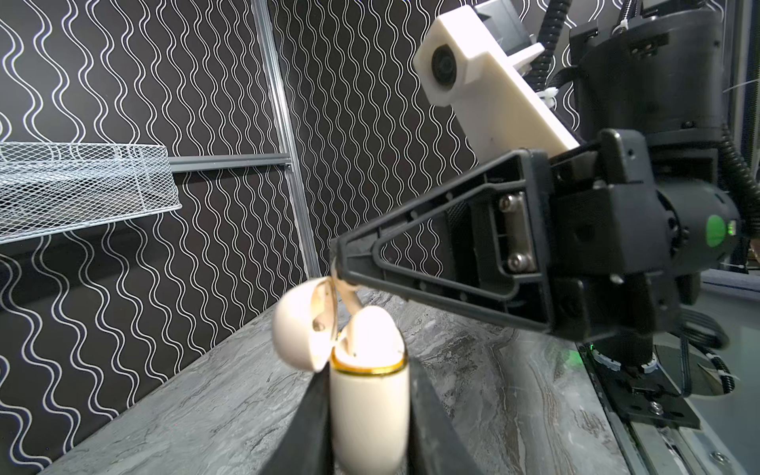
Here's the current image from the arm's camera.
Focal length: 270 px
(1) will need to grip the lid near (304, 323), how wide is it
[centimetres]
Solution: 1.9 centimeters
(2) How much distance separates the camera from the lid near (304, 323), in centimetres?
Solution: 6.9 centimeters
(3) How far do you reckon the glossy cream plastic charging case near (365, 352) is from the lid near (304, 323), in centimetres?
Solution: 1.7 centimeters
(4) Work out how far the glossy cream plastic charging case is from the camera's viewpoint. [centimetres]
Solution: 7.0 centimeters
